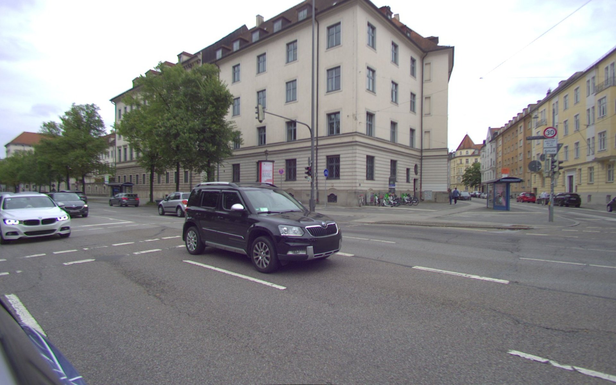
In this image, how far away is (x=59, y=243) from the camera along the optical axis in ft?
30.8

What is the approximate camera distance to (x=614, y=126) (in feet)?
117

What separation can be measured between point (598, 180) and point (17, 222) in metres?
55.1

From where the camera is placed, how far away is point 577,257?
281 inches

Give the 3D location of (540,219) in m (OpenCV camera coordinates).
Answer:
(12.41, 1.44, 16.74)

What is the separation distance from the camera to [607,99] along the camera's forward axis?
36605 mm

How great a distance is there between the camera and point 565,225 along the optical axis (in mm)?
14459

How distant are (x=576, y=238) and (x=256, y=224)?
10550 millimetres

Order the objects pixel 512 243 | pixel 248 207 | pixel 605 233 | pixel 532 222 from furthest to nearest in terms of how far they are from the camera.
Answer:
pixel 532 222 > pixel 605 233 > pixel 512 243 > pixel 248 207

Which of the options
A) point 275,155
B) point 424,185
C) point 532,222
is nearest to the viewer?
point 532,222

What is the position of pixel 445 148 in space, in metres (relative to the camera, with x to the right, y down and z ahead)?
(17.09, -5.09, 38.57)

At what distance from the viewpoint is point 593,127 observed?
41.2 metres

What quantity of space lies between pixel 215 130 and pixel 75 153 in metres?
34.0

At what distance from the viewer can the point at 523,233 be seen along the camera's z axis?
11.5 metres

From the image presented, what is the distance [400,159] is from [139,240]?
101ft

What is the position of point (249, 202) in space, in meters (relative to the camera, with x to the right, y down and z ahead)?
(-1.39, 0.29, 8.32)

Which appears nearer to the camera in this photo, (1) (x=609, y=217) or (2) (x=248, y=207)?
(2) (x=248, y=207)

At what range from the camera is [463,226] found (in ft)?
46.1

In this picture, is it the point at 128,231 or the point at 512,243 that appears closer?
the point at 512,243

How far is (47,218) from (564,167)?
62.4m

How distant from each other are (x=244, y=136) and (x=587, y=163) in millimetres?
45233

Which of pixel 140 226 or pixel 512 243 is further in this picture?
pixel 140 226

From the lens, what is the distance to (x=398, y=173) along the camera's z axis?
116 ft
